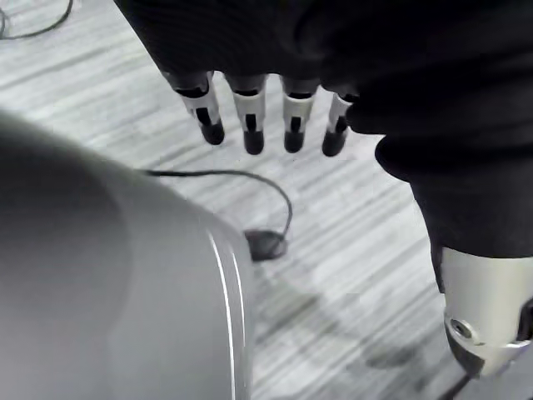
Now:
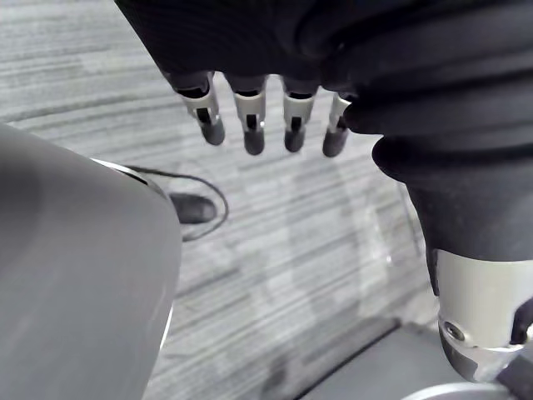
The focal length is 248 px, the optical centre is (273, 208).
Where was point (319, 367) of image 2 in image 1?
[435, 387]
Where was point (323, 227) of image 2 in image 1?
[400, 230]
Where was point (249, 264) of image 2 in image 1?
[332, 286]
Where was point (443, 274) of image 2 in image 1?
on the gripper
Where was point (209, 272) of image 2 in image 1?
[293, 302]
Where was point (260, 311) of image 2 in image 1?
[355, 335]
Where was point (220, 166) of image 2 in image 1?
[279, 191]
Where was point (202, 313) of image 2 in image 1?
[297, 348]
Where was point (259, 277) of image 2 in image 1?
[345, 298]
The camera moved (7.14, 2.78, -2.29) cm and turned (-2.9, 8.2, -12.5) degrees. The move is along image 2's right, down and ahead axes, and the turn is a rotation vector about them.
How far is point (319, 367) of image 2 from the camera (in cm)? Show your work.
In image 1: (435, 387)
Lens distortion: small
Corrected for the turn = (435, 387) rotated by (2.9, -8.2, 12.5) degrees = (348, 382)
Shift in x = 348 − 319 = 29 px
Pixels from centre = 348 − 273 = 75 px
Depth = (focal length × move right − pixels from centre × move ahead) / shift = (248 × 7.14 − 75 × (-2.29)) / 29 = (1770.72 − (-171.75)) / 29 = 1942.47 / 29 = 67.0 cm
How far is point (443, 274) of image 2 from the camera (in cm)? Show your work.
In image 1: it moves with the camera, so can't triangulate
Depth ≈ 9.4 cm
